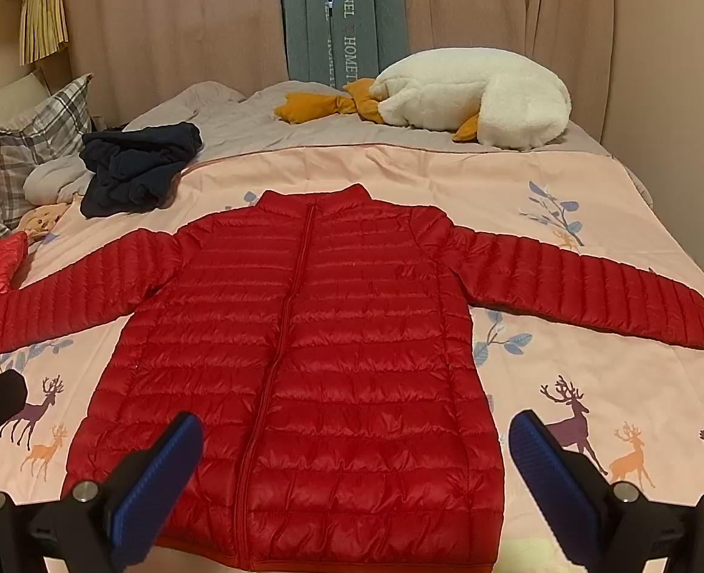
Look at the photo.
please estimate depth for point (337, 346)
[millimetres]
366 millimetres

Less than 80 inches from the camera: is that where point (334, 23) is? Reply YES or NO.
YES

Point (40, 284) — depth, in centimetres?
46.9 centimetres

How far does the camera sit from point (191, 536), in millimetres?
212 millimetres

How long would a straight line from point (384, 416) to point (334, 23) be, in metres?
1.385 metres

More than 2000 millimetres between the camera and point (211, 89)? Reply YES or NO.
NO

